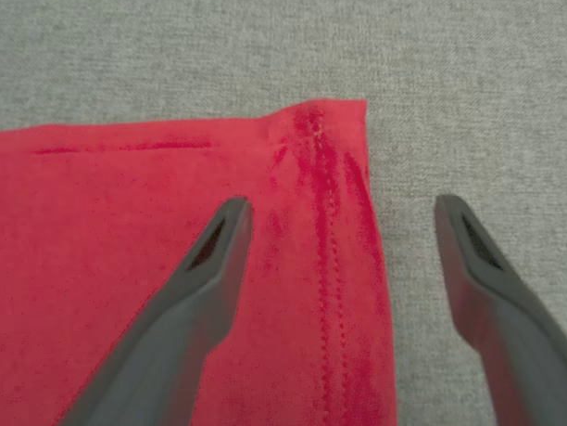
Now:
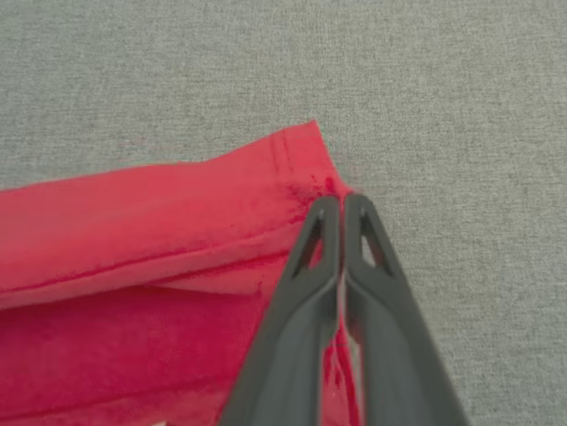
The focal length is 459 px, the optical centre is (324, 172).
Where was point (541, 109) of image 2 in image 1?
out of view
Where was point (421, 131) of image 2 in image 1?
[527, 239]
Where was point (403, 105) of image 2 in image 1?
[500, 193]
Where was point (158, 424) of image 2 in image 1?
out of view
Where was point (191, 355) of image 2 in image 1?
out of view
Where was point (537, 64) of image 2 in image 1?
out of view
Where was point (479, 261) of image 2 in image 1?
out of view
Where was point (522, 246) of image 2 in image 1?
out of view
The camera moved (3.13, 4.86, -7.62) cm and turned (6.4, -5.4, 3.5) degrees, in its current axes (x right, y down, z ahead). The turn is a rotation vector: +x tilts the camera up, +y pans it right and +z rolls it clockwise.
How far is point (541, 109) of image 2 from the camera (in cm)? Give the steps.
Same point in image 1: out of view, so can't triangulate
Depth ≈ 20.9 cm
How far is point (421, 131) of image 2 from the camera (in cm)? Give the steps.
Same point in image 1: (527, 239)
Lens distortion: small
With the camera's turn undone = (527, 239) rotated by (-6.4, 5.4, -3.5) degrees = (592, 282)
Parallax in x = 592 - 421 = 171 px
Pixels from centre = 592 - 324 = 268 px
Depth = (focal length · move right - pixels from centre · move ahead) / parallax = (459 · 3.13 - 268 · (-7.62)) / 171 = (1436.67 - (-2042.16)) / 171 = 3478.83 / 171 = 20.3 cm
